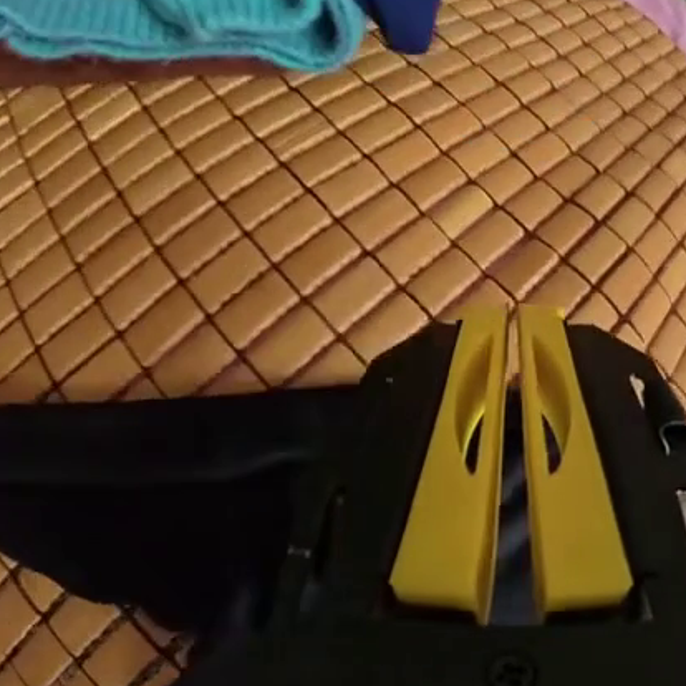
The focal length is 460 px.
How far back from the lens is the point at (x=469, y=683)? 4.4cm or so.
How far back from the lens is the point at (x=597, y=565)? 5.5cm or so.
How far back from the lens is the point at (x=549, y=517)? 6.3cm or so.
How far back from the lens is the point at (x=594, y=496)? 6.3cm or so.
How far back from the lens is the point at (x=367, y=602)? 6.1cm or so.
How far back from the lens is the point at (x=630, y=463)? 6.4cm or so.
